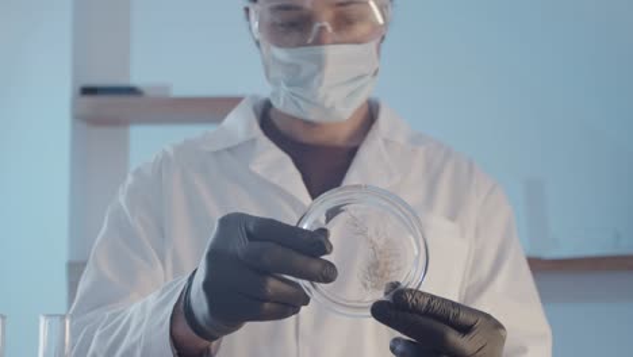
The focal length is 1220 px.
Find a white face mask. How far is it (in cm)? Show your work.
Location: (321, 79)
Endpoints: (269, 81), (376, 76)
Size in pixels = sqrt((376 - 269)^2 + (81 - 76)^2) = 107 px
True size ≈ 12.2 cm
Depth = focal length * true size / size in pixels = 1220 * 12.2 / 107 = 139.1 cm
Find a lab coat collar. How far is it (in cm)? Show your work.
Location: (282, 169)
Endpoints: (206, 142), (419, 145)
Size in pixels = sqrt((419 - 206)^2 + (145 - 142)^2) = 213 px
True size ≈ 25.3 cm
Depth = focal length * true size / size in pixels = 1220 * 25.3 / 213 = 144.9 cm
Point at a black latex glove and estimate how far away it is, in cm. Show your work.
Location: (253, 273)
Endpoints: (184, 313), (326, 234)
Size in pixels = sqrt((326 - 184)^2 + (313 - 234)^2) = 162 px
True size ≈ 15.1 cm
Depth = focal length * true size / size in pixels = 1220 * 15.1 / 162 = 113.7 cm
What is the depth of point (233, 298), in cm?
113.3
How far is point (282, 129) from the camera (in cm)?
146.8
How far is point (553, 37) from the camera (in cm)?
206.8
